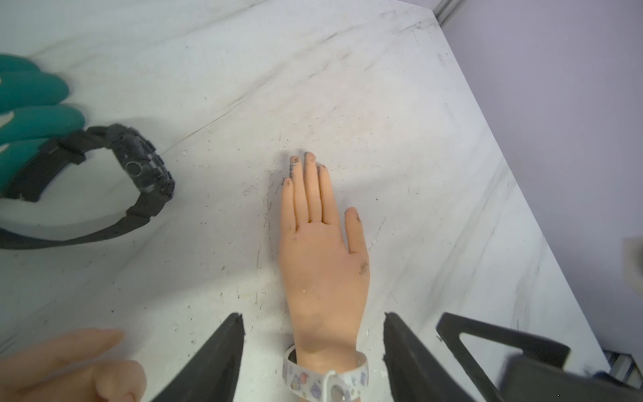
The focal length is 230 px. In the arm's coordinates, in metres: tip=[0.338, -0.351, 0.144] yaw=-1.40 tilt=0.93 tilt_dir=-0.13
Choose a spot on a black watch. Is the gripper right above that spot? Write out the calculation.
Black watch: pixel (139, 166)
Going straight down, the gripper lands at: (265, 313)
Offset right in the picture ≈ -0.103 m
Offset up in the picture ≈ 0.089 m
Picture right, in the arm's axes = (cos(yaw), sin(yaw)) = (cos(-1.40), sin(-1.40)) = (0.170, -0.985)
Picture up, in the arm's axes = (-sin(yaw), cos(yaw)) = (0.985, 0.170)
Move = offset right × picture right + offset up × picture up = -0.103 × (0.170, -0.985) + 0.089 × (0.985, 0.170) = (0.070, 0.117) m
Goal = tip + move = (0.338, -0.351) + (0.070, 0.117) = (0.408, -0.234) m
Distance to move = √(0.070² + 0.117²) = 0.136 m
Lined up (within 0.02 m)? 0.136 ≥ 0.02, so no
